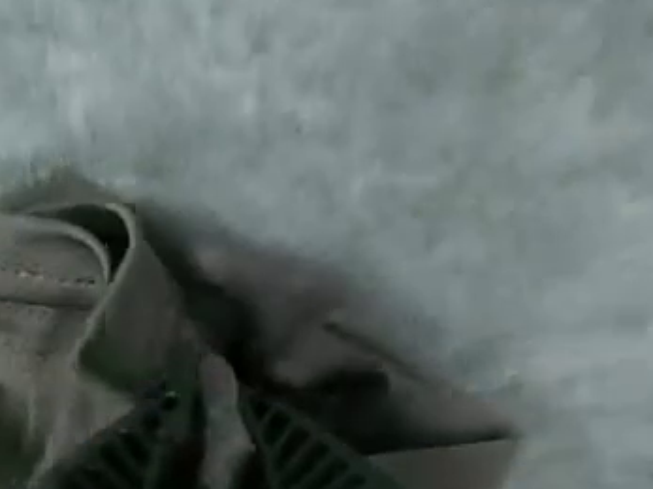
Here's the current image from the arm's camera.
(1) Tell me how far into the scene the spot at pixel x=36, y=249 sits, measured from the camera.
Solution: 150 millimeters.
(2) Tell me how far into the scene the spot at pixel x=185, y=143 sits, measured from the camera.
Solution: 165 millimeters.
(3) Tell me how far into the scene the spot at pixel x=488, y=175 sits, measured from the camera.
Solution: 176 millimeters.
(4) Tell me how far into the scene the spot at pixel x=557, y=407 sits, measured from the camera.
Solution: 186 millimeters.
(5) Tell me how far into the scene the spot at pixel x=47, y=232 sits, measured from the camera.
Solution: 150 millimeters.
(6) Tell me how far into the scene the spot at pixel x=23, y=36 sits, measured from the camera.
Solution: 157 millimeters.
